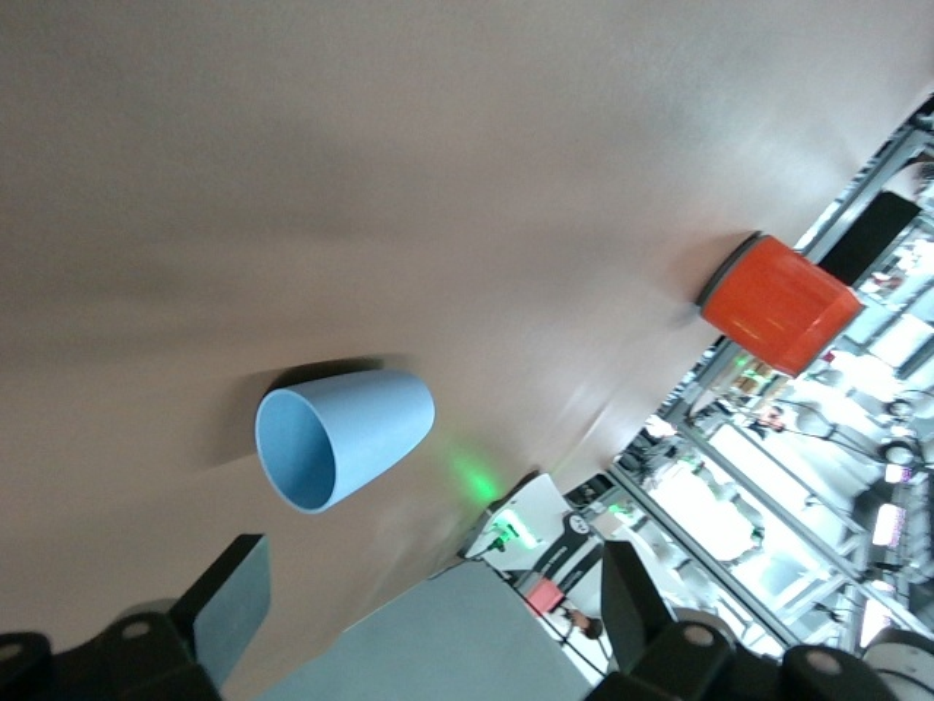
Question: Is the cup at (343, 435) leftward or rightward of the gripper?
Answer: left

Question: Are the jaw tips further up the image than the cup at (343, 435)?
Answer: no

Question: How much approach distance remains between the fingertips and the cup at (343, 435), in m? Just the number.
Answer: 0.172

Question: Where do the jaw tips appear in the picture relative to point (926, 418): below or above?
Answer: below

